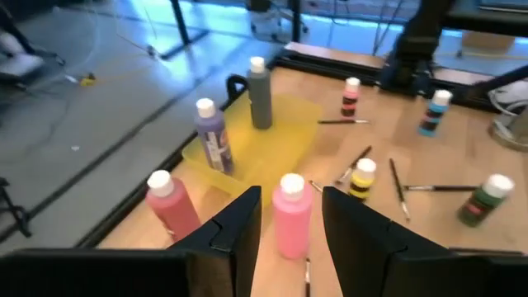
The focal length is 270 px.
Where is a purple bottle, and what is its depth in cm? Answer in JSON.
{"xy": [209, 122], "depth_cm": 44.0}
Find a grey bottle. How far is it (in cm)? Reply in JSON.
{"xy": [259, 79], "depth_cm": 53.4}
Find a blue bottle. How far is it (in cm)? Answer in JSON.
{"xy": [439, 106], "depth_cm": 53.0}
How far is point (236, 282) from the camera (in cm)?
6.1
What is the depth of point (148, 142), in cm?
190.8
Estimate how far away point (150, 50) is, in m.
2.945
